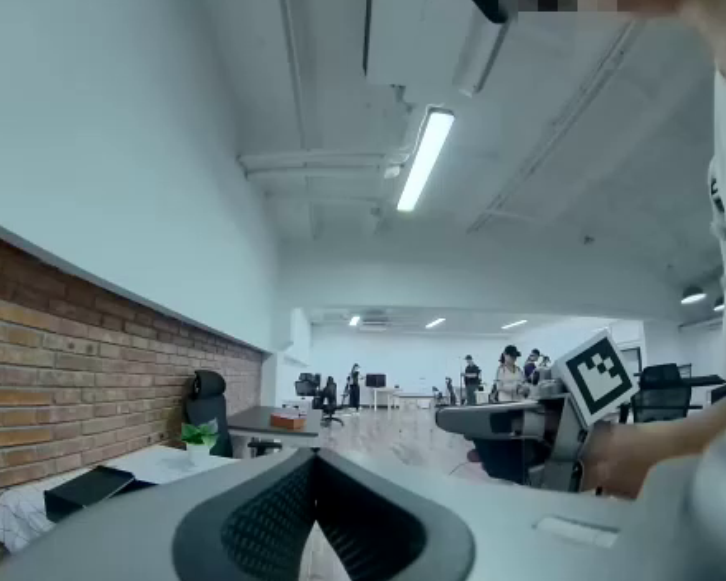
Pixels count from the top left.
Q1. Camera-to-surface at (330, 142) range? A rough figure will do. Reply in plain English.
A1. That's 2.3 metres.

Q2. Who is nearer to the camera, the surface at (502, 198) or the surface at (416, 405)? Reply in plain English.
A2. The surface at (502, 198) is closer to the camera.

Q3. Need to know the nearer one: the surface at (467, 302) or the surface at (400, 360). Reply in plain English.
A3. Going with the surface at (467, 302).

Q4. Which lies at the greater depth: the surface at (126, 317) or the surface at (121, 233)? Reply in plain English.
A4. The surface at (126, 317) is further away.

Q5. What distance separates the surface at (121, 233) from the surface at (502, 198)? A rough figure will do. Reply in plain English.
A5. roughly 3.9 metres

